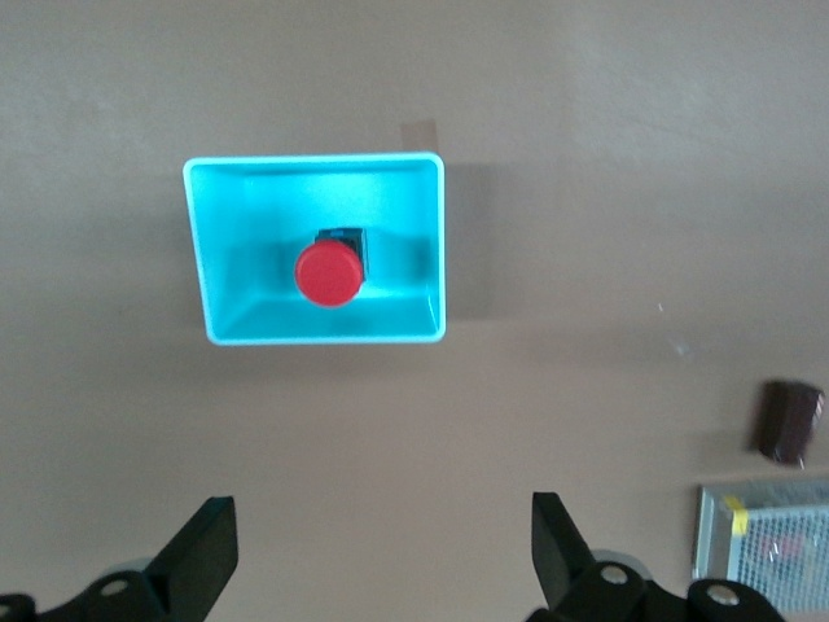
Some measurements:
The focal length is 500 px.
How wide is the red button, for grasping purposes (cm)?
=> 4 centimetres
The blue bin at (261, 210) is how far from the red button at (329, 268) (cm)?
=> 10 centimetres
